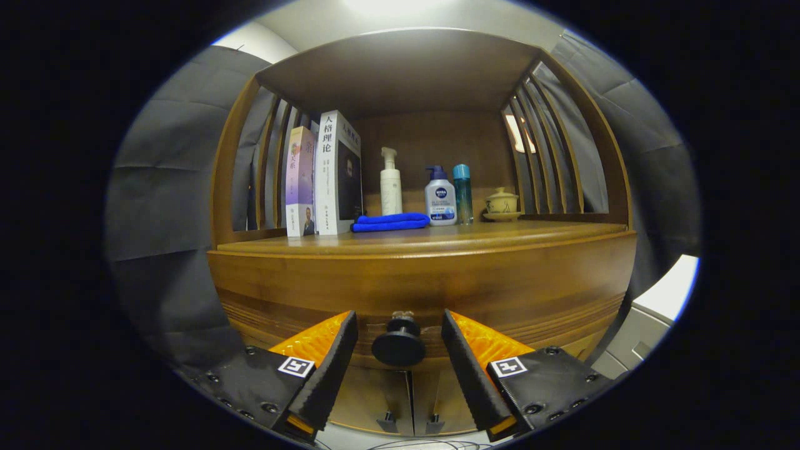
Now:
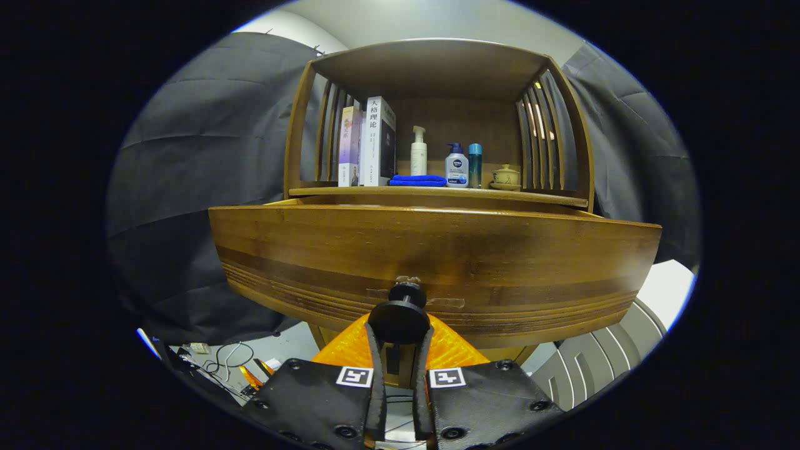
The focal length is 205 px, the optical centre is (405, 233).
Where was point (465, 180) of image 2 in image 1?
[452, 214]
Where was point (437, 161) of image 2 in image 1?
[415, 192]
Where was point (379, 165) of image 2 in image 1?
[336, 205]
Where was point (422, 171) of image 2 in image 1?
[397, 207]
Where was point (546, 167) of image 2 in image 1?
[553, 187]
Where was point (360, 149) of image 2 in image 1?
[314, 184]
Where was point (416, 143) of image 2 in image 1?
[386, 170]
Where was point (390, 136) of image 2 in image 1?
[352, 164]
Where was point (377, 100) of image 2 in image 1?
[333, 115]
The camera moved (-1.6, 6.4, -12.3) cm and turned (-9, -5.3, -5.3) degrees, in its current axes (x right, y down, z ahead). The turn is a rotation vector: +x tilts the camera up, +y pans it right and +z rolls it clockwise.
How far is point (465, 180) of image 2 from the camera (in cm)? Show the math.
In image 1: (452, 214)
Lens distortion: too large to triangulate
Depth by eye ≈ 49.9 cm
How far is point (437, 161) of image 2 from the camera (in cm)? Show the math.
In image 1: (415, 192)
Lens distortion: too large to triangulate
Depth by eye ≈ 59.5 cm
